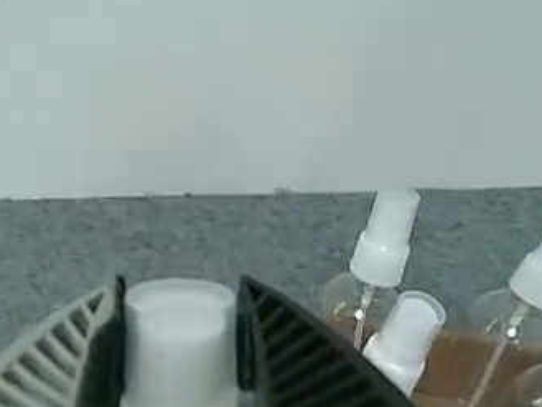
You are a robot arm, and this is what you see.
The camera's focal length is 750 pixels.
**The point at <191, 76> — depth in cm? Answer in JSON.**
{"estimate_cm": 49.5}

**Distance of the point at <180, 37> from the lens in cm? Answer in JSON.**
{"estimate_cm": 47.5}

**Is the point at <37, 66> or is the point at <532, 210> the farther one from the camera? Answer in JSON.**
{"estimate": "point at <532, 210>"}

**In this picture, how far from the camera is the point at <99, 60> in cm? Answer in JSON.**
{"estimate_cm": 47.1}

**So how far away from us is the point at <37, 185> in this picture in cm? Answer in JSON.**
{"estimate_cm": 50.9}

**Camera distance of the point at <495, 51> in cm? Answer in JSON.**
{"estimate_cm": 53.6}

